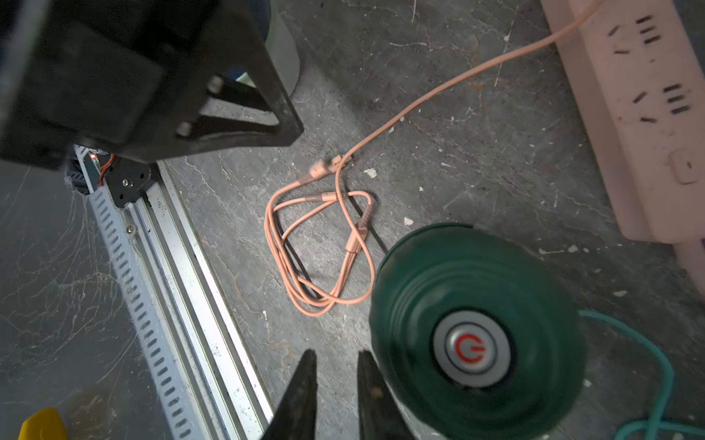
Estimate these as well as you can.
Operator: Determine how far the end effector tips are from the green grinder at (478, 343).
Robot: Something like 5.1 centimetres.
